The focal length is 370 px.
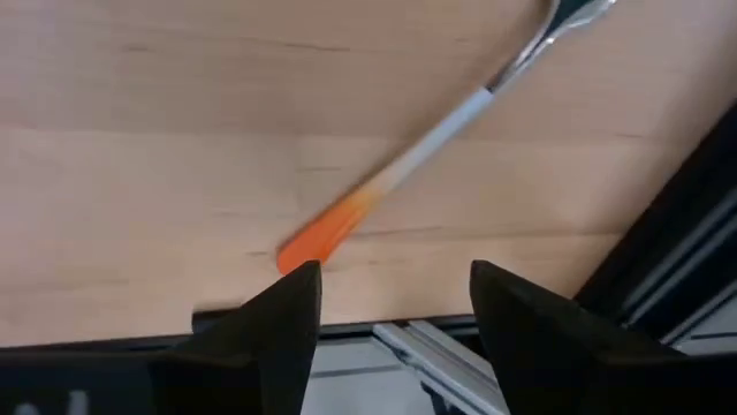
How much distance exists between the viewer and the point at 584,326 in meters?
0.07

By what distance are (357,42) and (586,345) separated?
9.2cm

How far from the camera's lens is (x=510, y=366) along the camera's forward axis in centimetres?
8.4

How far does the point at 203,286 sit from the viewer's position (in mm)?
157

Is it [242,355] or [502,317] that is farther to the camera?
[502,317]

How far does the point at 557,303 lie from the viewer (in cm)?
7.7

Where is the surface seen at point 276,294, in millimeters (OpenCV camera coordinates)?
(-19, 18, 79)

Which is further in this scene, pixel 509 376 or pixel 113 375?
pixel 509 376

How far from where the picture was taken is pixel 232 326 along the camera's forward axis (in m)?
0.07

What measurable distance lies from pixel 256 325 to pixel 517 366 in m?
0.06

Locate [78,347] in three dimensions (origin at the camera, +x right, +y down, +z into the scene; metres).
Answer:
(-0.132, 0.064, 0.171)

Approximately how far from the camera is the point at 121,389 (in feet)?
0.12

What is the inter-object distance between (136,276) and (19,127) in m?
0.07

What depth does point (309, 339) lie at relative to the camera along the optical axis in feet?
0.29

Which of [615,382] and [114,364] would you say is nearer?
[114,364]

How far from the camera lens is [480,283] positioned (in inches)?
3.92

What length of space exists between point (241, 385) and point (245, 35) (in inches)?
3.41

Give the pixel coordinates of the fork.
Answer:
[397, 173]
